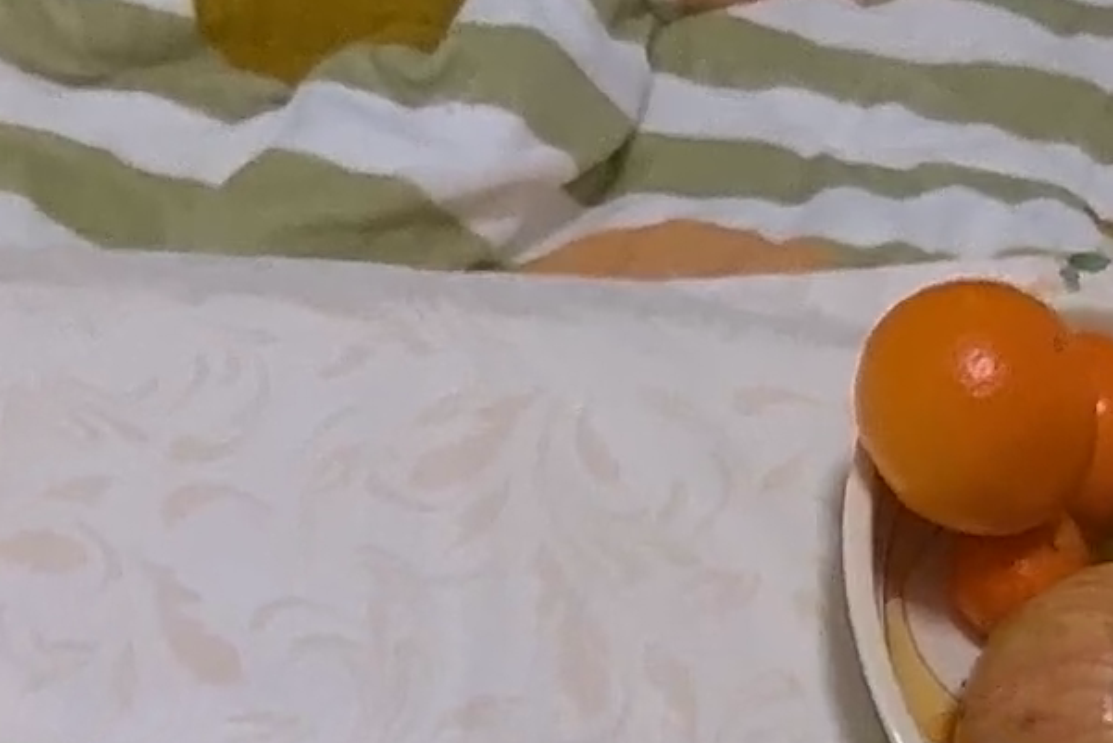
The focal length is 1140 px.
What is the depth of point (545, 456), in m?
0.29
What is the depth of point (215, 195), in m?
0.53
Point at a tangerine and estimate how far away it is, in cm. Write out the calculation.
Location: (976, 404)
Opposite edges: (975, 280), (975, 534)
Apparent size = 534 - 280 = 254 px
Actual size ≈ 5.5 cm
Distance = focal length * actual size / apparent size = 1140 * 5.5 / 254 = 24.7 cm
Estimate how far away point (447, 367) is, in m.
0.30
